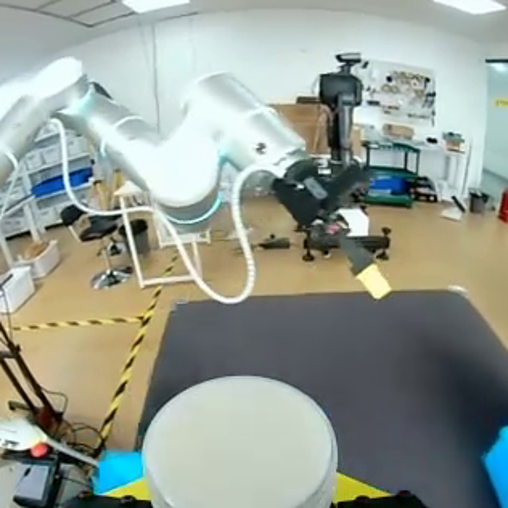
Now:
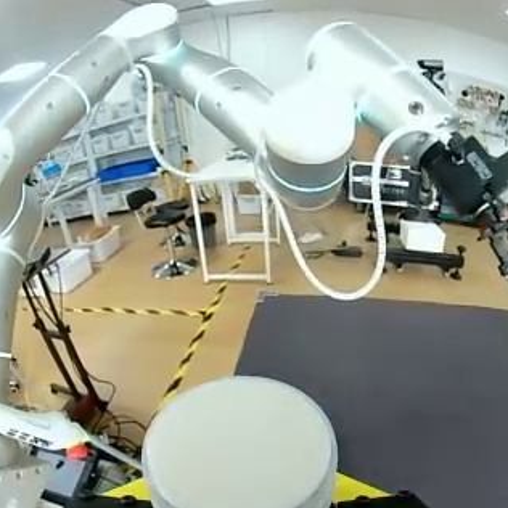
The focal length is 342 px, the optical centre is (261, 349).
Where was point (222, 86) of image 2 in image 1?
[122, 135]
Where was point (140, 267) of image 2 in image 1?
[79, 279]
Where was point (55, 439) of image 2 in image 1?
[21, 440]
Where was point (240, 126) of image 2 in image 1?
[136, 170]
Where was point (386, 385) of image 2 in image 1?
[274, 367]
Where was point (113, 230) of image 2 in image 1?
[51, 245]
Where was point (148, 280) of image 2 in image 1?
[88, 291]
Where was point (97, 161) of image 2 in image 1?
[31, 177]
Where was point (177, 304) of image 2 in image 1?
[117, 312]
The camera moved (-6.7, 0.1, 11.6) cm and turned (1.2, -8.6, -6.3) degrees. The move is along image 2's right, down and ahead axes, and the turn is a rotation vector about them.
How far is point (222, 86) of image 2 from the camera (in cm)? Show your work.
Same point in image 1: (122, 135)
Lens distortion: too large to triangulate
Estimated depth: about 36.1 cm
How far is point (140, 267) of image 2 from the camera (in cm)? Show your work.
Same point in image 1: (79, 279)
Lens distortion: too large to triangulate
Estimated depth: about 253.3 cm
